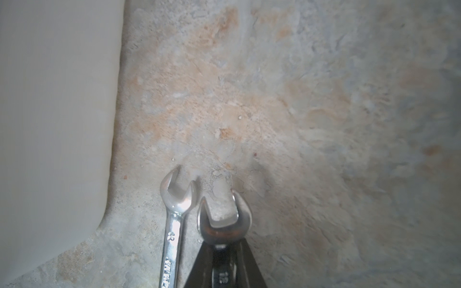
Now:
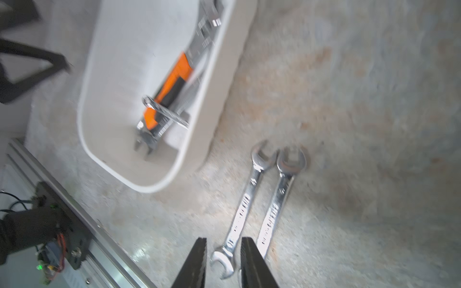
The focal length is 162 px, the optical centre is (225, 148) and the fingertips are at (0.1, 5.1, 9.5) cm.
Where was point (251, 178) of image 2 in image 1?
[168, 230]
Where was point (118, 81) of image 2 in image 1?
out of view
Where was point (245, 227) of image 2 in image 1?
out of view
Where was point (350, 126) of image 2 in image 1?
[288, 119]
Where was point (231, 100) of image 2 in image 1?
[125, 116]
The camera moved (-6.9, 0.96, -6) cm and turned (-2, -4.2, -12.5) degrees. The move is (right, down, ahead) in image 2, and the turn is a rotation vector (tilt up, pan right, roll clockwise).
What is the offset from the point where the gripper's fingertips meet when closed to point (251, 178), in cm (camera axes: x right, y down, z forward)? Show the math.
Same point in image 1: (168, 230)
Lens distortion: small
With the camera's turn undone = (168, 230) rotated by (2, 4.2, 12.5) degrees = (167, 209)
Shift in x = 167 - 251 = -84 px
Pixels from centre = 167 - 225 = -58 px
Depth = (focal length * move right - pixels from centre * move ahead) / shift = (162 * (-6.9) - (-58) * (-6)) / (-84) = (-1117.8 - 348) / (-84) = -1465.8 / (-84) = 17.4 cm
Right of the camera ~ 2.8 cm
Down from the camera ~ 3.0 cm
From the fingertips = (right, down, depth) - fingertips = (2.8, 3.0, 17.4) - (0.1, 5.1, 9.5) = (2.7, -2.1, 7.9) cm
Between the fingers? no
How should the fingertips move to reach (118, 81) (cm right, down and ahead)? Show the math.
Same point in image 1: out of view, so can't triangulate
Depth ~ 21.8 cm
Right of the camera ~ -14.5 cm
Down from the camera ~ -8.5 cm
From the fingertips = (right, down, depth) - fingertips = (-14.5, -8.5, 21.8) - (0.1, 5.1, 9.5) = (-14.6, -13.6, 12.3) cm
Between the fingers? no
